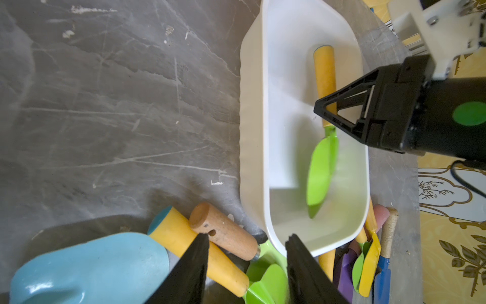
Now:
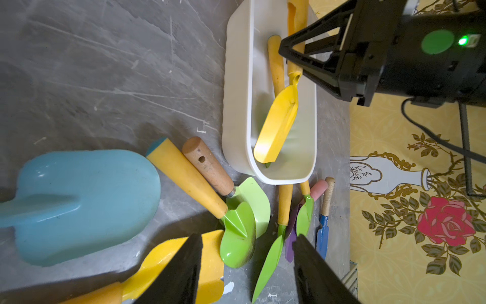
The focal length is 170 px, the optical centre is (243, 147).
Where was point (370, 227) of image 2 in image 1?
[455, 265]
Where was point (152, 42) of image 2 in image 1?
[154, 94]
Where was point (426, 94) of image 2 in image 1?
moved
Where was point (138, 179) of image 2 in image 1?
[142, 258]
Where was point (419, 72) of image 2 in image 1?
moved
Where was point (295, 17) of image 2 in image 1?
moved
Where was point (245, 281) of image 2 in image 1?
out of view
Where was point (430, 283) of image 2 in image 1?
out of view
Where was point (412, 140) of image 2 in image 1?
out of view
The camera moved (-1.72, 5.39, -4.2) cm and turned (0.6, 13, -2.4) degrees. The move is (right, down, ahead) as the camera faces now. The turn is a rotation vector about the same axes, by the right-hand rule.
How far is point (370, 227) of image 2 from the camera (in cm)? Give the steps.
In image 1: (455, 265)
Lens distortion: small, but non-square pixels can throw off triangulation
Depth by eye: about 61.3 cm
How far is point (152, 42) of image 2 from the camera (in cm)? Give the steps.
In image 1: (154, 94)
Lens distortion: small, but non-square pixels can throw off triangulation
Depth by eye: about 17.5 cm
